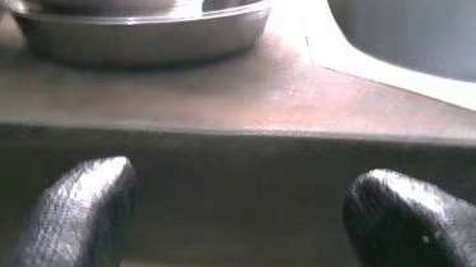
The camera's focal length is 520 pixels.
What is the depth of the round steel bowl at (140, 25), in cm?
31.8
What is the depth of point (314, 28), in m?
0.385
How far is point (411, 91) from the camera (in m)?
0.266
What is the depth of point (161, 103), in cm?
25.5
